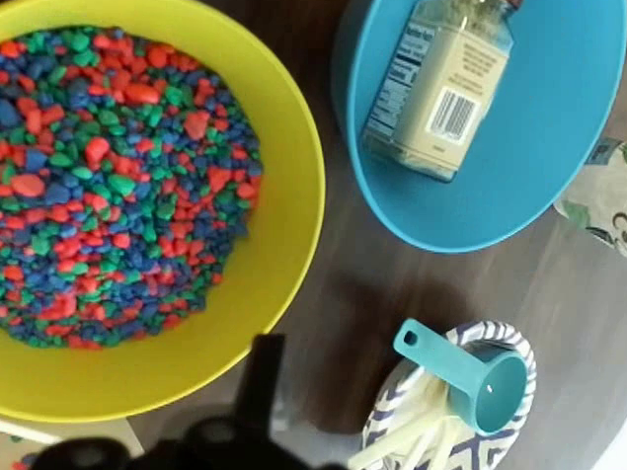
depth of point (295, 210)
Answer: Approximately 32.9 cm.
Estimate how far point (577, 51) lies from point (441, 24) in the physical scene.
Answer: My estimate is 9.0 cm.
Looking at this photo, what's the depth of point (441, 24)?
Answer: Depth: 35.8 cm.
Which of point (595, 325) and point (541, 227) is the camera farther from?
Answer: Point (595, 325).
